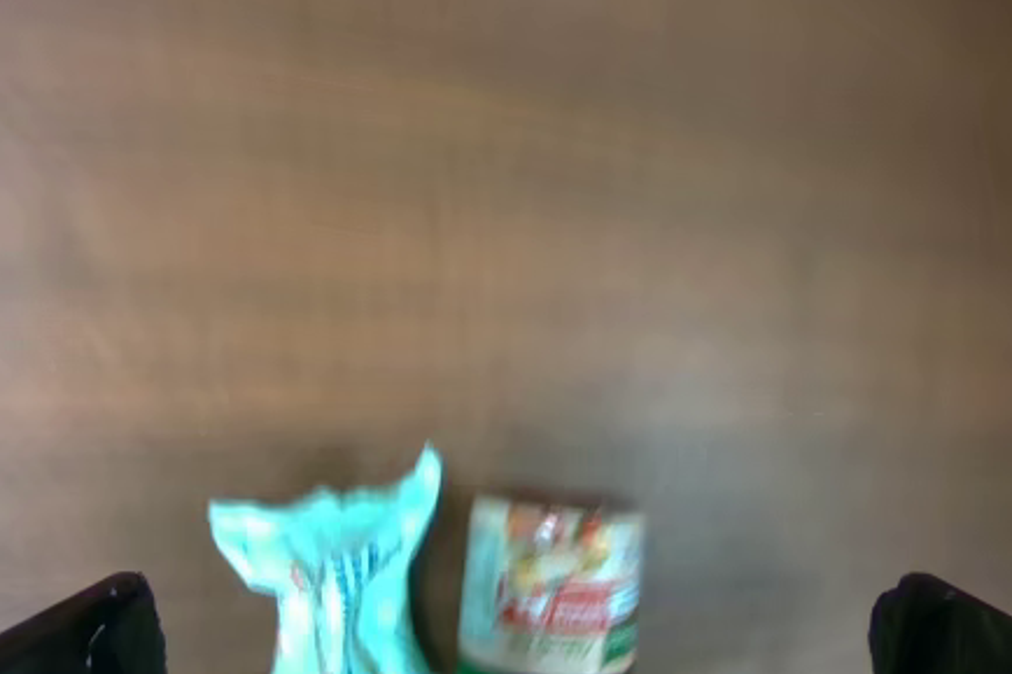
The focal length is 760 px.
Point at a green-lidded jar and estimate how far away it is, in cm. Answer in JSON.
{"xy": [551, 600], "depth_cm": 27.1}
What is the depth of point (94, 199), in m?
0.28
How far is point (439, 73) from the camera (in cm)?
33.8
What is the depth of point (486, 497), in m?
0.33
